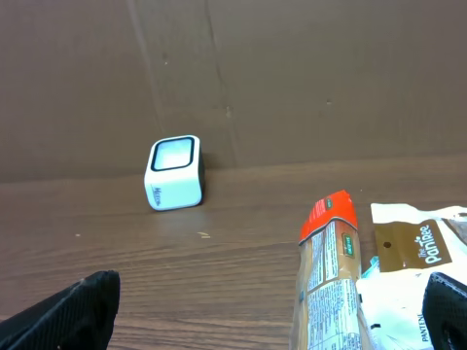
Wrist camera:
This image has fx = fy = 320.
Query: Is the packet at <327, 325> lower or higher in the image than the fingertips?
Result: The packet at <327, 325> is lower in the image.
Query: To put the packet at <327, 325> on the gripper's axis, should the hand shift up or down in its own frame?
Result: It's down.
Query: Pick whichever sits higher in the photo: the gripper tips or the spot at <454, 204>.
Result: The spot at <454, 204> is higher in the photo.
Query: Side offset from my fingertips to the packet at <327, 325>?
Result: 40 mm to the right, approximately.
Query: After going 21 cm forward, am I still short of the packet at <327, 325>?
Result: No.
